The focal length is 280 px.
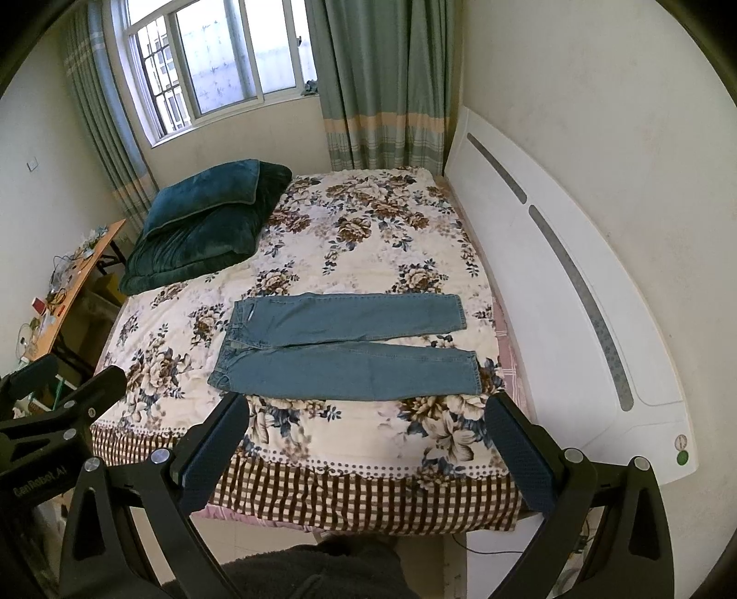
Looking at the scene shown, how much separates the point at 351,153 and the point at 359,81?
1.755ft

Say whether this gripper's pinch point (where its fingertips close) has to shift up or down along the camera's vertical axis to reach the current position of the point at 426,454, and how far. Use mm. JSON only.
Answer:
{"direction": "down", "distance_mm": 391}

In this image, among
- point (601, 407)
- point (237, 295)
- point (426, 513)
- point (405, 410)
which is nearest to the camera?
point (601, 407)

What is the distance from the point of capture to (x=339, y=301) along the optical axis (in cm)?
110.1

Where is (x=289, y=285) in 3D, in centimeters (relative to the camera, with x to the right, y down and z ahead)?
(-32.6, -11.6, 116.5)

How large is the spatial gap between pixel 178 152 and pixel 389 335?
7.001 feet

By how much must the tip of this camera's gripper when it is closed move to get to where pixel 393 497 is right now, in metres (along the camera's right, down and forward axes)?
(0.076, 0.504, 0.573)

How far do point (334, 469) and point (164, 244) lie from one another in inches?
54.13

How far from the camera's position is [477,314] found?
103.6 centimetres

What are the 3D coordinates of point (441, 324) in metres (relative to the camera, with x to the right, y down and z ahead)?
(0.275, 0.041, 1.022)

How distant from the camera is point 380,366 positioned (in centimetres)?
94.3

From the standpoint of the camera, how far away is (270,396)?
2.931 feet

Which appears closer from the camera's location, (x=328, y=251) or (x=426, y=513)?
(x=426, y=513)

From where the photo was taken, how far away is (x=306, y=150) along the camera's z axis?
1773mm

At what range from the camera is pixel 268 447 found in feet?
2.62

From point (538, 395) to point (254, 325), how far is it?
109.3 cm

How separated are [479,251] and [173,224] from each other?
5.175 ft

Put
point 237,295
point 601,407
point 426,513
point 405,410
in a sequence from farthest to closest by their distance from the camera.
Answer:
point 237,295
point 405,410
point 426,513
point 601,407

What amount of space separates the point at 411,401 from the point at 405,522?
1.286 ft

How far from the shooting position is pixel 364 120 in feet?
5.22

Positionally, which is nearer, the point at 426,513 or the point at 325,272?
the point at 426,513

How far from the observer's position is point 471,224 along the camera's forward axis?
1.39m

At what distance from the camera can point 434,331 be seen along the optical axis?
1005mm

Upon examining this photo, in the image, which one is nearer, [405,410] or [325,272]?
[405,410]

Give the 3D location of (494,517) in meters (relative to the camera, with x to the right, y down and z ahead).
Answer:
(0.382, 0.617, 0.627)

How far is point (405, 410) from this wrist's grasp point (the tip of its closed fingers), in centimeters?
78.4

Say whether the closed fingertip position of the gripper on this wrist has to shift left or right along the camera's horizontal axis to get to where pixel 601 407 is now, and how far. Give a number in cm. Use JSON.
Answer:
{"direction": "right", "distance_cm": 62.0}
